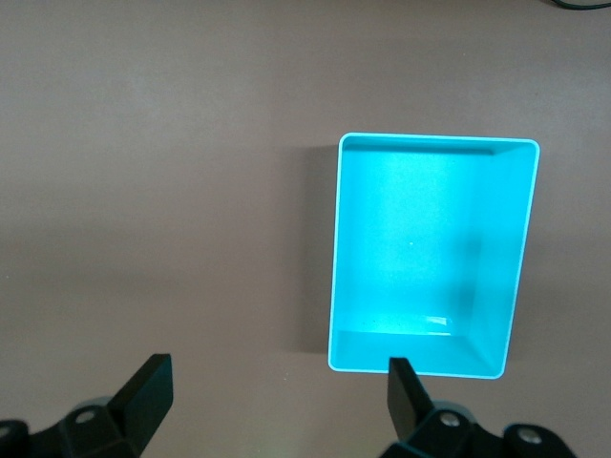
Measured in 3D, the distance from the point at 197,120 to the point at 560,66 is 52.4 cm.
Measured in 3D, the distance from the point at 31,373 to the point at 597,154 is 99.1 cm.
Measured in 3D, the distance from the point at 170,245 to the point at 487,229 is 49.1 cm.
The distance from the camera to the point at 487,229 comes out to 54.9 cm.
Comparing the point at 197,120 and the point at 31,373, the more distant object is the point at 31,373.
The depth of the point at 170,245 is 59.1 cm.
In this image, the depth of the point at 452,160 is roughly 54.3 cm.
The distance from the camera to the point at 597,154 comes out to 53.1 cm.
